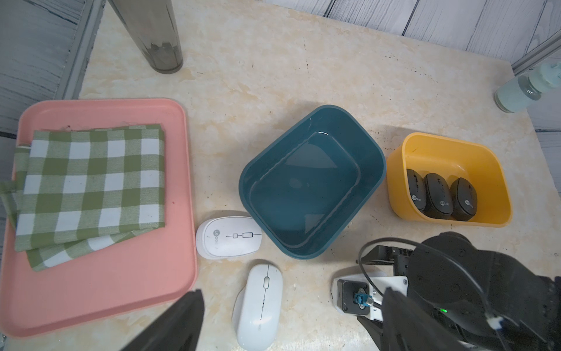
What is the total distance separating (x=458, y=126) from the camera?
50.1 cm

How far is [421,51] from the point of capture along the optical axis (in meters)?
0.548

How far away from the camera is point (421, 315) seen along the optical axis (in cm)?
7.3

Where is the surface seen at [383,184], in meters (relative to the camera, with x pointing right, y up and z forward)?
(0.202, -0.002, 0.405)

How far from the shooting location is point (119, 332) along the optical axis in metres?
0.255

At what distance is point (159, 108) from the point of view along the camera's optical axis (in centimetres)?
34.3

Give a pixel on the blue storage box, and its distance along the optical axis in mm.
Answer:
(310, 182), 369 mm

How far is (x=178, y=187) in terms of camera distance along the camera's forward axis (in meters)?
0.315

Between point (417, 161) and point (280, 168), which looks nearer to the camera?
point (280, 168)

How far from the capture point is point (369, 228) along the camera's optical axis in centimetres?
37.3

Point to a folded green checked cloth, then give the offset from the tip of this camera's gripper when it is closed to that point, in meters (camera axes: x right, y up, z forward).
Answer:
(88, 185), offset (-0.274, 0.049, 0.176)

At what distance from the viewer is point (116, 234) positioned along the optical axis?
0.269 m

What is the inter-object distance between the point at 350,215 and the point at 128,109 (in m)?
0.402

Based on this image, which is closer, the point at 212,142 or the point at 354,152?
the point at 212,142

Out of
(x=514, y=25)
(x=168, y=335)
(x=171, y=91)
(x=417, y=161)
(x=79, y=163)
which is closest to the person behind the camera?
(x=168, y=335)

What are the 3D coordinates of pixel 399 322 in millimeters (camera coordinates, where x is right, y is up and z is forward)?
(45, -52, 78)

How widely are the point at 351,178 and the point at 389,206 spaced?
94 mm

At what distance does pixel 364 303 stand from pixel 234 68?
17.38 inches

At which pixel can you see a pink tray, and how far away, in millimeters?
(100, 288), 261 millimeters

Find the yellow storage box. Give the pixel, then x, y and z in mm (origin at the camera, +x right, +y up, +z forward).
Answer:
(455,142), at (348, 79, 402)

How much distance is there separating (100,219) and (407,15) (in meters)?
0.780
